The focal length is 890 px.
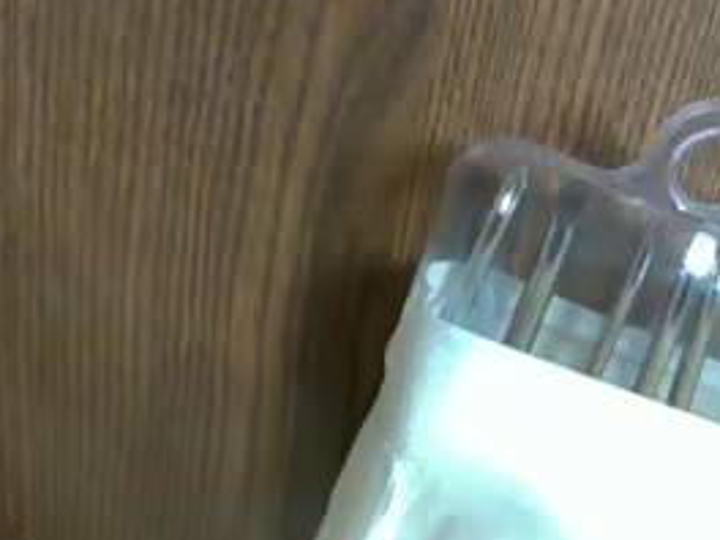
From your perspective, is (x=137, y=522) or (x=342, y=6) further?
(x=137, y=522)

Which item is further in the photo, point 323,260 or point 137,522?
point 137,522

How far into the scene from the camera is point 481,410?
5.18 inches

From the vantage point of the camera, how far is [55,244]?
16.9 centimetres

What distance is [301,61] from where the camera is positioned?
0.152m

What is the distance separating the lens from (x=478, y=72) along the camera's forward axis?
0.149 meters

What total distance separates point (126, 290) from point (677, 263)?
102 millimetres

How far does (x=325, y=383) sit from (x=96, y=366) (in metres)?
0.046

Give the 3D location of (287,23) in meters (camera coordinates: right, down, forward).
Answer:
(-0.012, -0.041, 0.150)

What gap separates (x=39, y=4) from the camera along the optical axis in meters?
0.154

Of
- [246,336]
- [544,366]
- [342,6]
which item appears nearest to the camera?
[544,366]

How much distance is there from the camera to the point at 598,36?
0.475 feet

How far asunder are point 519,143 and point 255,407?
0.240 ft

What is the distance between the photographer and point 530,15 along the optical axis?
0.145 metres

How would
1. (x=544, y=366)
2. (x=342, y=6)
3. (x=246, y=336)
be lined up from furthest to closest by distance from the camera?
(x=246, y=336) > (x=342, y=6) > (x=544, y=366)

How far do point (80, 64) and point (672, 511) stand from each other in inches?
4.82

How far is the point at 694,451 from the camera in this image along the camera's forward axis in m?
0.127

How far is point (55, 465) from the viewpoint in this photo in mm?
187

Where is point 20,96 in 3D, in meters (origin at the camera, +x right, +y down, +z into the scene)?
(-0.060, -0.031, 0.160)

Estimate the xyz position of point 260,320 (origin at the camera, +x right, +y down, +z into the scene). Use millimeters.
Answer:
(-19, 10, 170)

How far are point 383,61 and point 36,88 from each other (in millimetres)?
62

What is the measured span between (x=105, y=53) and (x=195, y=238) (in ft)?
0.118

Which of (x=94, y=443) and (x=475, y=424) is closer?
(x=475, y=424)
